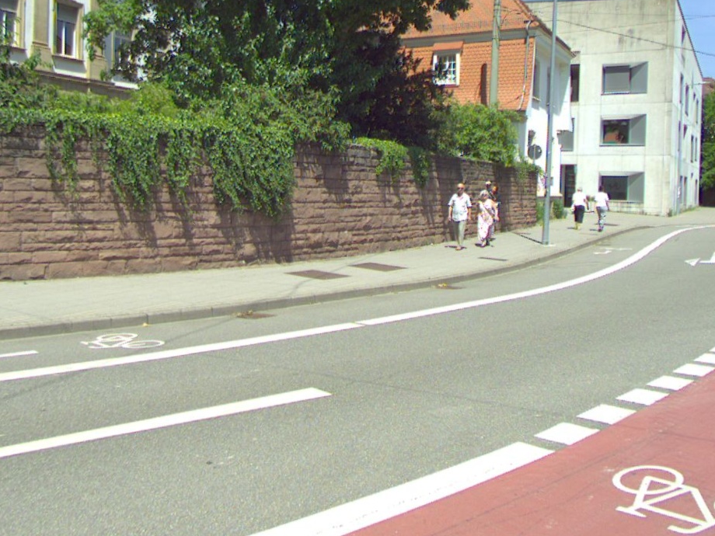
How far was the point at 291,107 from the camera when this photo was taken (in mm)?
15180

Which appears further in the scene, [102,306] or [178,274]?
[178,274]

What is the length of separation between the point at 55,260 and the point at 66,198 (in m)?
0.93

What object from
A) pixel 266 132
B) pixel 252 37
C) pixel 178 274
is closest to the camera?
pixel 178 274

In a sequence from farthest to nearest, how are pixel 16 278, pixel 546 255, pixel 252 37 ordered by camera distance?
pixel 546 255 → pixel 252 37 → pixel 16 278

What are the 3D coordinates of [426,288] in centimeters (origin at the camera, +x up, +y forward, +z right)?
(-32, 1334, 112)

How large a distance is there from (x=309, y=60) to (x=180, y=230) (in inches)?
341

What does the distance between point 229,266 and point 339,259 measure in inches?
116

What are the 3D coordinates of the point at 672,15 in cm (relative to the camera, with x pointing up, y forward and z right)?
(1543, 5080, 1973)

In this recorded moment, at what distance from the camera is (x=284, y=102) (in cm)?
1565

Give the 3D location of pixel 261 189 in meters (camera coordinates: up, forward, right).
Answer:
(1.38, 13.99, -1.77)

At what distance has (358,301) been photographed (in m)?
11.4

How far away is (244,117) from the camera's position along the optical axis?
13735mm

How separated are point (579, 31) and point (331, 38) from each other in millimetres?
39395

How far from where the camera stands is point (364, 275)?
13.7 m

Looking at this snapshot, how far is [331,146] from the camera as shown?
617 inches

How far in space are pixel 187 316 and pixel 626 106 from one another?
158 ft

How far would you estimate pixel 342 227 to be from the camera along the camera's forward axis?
16716 mm

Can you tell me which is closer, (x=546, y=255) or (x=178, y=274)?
(x=178, y=274)

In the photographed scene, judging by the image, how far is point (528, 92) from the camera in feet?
106

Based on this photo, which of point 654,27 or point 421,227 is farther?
point 654,27

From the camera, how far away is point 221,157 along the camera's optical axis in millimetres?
13269

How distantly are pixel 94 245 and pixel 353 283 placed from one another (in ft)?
13.8
